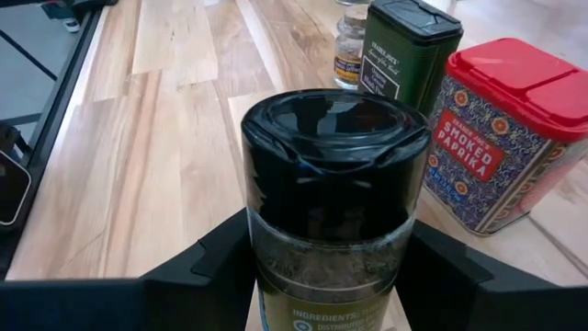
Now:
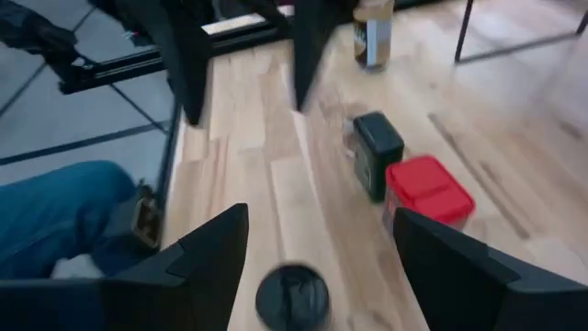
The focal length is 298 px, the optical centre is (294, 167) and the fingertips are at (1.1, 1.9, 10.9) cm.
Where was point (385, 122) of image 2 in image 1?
[421, 4]
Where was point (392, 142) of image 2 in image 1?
[442, 24]
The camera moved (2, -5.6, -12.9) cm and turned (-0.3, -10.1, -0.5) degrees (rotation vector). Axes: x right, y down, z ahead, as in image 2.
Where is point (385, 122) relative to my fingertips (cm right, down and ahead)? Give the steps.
Match in image 1: (421, 4)
Lens distortion: small
Without the rotation = (421, 4) rotated by (0.3, 10.1, 0.5) degrees = (491, -13)
Shift in y = -13 − 122 = -135 px
Pixels from centre = -13 − 167 = -180 px
Depth = (focal length × move down − pixels from centre × move ahead) / shift = (298 × (-5.6) − (-180) × (-12.9)) / (-135) = (-1668.8 − 2322) / (-135) = -3990.8 / (-135) = 29.6 cm
Right of the camera = (x − centre x) × depth / focal length = (385 − 294) × 29.6 / 298 = 9.0 cm
Down from the camera = (y − centre y) × depth / focal length = (122 − 167) × 29.6 / 298 = -4.5 cm
From the fingertips = (right, down, depth) − fingertips = (9.0, -4.5, 29.6) − (1.1, 1.9, 10.9) = (7.9, -6.4, 18.7) cm
Between the fingers? no
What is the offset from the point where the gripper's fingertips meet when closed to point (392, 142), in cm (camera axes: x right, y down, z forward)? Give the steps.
Match in image 1: (442, 24)
Lens distortion: small
Without the rotation = (442, 24) rotated by (0.3, 10.1, 0.5) degrees = (517, 7)
Shift in y = 7 − 142 = -135 px
Pixels from centre = 7 − 167 = -160 px
Depth = (focal length × move down − pixels from centre × move ahead) / shift = (298 × (-5.6) − (-160) × (-12.9)) / (-135) = (-1668.8 − 2064) / (-135) = -3732.8 / (-135) = 27.7 cm
Right of the camera = (x − centre x) × depth / focal length = (392 − 294) × 27.7 / 298 = 9.1 cm
Down from the camera = (y − centre y) × depth / focal length = (142 − 167) × 27.7 / 298 = -2.3 cm
From the fingertips = (right, down, depth) − fingertips = (9.1, -2.3, 27.7) − (1.1, 1.9, 10.9) = (8.0, -4.2, 16.8) cm
Between the fingers? no
